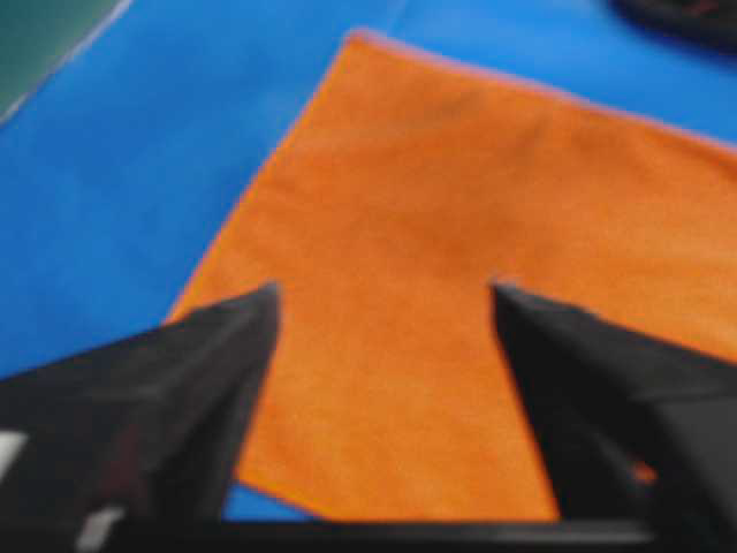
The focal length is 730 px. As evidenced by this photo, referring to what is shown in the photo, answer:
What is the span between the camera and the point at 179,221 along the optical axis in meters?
0.367

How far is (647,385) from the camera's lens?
8.7 cm

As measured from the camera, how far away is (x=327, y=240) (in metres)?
0.373

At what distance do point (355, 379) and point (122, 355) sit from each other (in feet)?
0.775

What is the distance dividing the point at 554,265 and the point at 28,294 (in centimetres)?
25.5

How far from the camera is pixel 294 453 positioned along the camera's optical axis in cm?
30.7

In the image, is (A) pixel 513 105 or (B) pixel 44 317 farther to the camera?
(A) pixel 513 105

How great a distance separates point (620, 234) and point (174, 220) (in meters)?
0.236

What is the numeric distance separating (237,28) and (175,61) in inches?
1.99

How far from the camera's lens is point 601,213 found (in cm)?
40.5

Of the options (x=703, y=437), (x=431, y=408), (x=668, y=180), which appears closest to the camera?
(x=703, y=437)

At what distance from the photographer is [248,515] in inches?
11.39

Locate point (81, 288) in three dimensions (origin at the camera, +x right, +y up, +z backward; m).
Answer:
(-0.125, -0.008, -0.336)

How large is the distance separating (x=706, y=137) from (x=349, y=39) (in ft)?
0.760

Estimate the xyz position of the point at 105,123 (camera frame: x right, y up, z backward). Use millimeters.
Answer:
(-135, 79, -398)

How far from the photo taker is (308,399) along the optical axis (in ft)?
1.054

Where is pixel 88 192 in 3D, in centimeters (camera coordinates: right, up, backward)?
(-13.4, 3.9, -36.8)

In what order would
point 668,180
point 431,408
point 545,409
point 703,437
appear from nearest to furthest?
1. point 703,437
2. point 545,409
3. point 431,408
4. point 668,180

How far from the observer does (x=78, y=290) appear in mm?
335

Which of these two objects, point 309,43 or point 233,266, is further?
point 309,43

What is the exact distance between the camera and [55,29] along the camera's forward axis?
439mm

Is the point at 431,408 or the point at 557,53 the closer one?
the point at 431,408

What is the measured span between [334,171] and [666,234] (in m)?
0.185
